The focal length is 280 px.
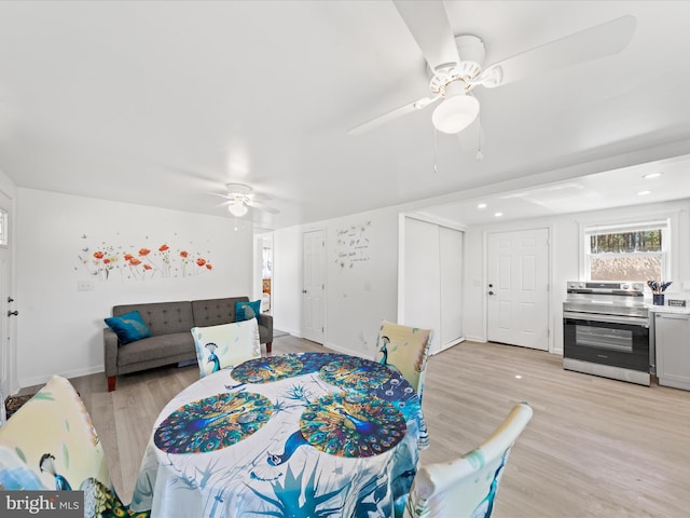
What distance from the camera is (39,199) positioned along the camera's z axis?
10.5ft

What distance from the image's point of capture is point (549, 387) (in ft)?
10.2

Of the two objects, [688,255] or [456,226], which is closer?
[688,255]

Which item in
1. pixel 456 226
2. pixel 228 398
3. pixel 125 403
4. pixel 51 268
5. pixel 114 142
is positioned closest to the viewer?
pixel 228 398

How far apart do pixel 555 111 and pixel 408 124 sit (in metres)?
0.82

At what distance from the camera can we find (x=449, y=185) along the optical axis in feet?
9.75

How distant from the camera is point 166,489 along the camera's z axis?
817mm

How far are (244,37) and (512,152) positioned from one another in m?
1.97

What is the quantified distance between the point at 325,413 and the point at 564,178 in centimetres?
274

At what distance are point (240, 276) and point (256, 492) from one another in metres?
4.41

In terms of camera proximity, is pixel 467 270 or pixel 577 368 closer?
pixel 577 368

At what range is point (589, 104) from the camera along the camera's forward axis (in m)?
1.52

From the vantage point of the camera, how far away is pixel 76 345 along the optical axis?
134 inches

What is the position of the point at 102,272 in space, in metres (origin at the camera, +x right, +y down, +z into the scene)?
(-3.12, 0.17, 3.60)

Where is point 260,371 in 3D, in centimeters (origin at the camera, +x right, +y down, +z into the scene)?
(-49, 65, 161)

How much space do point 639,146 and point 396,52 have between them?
2.10 meters

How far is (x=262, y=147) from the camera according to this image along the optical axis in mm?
2051

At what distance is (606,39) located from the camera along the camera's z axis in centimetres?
83

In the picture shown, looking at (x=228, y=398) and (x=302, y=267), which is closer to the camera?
(x=228, y=398)

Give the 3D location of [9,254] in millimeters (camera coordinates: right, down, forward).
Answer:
(-3426, -49, 2850)

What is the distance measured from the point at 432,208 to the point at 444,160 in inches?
60.5

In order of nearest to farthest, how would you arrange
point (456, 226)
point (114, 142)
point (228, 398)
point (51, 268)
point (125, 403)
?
point (228, 398), point (114, 142), point (125, 403), point (51, 268), point (456, 226)

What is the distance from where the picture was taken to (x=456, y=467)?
59 centimetres
